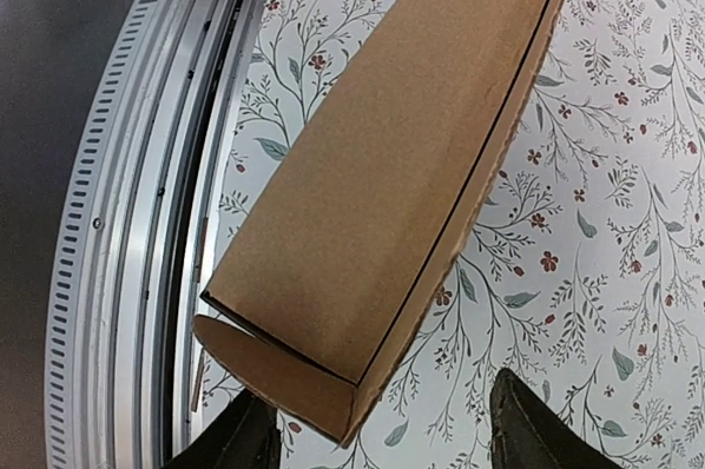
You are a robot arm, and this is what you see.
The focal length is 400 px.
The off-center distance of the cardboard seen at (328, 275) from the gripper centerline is 1.7 centimeters left.
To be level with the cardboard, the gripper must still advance 4.2 centimeters.
